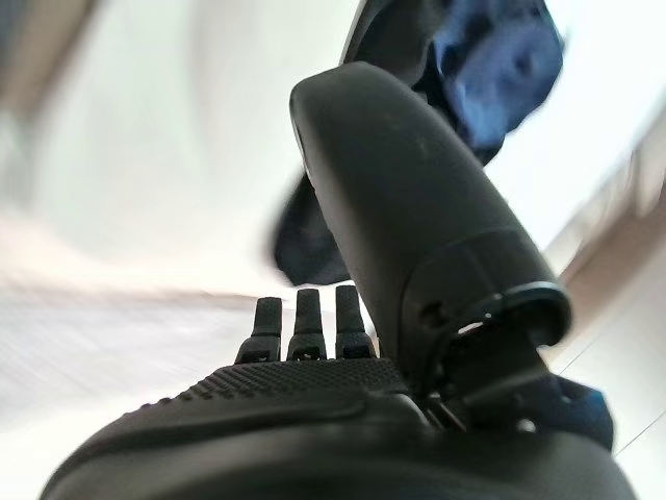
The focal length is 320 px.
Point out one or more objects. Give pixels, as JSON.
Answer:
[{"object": "blue cloth", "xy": [501, 63]}]

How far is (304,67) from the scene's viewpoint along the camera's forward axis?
0.282 meters
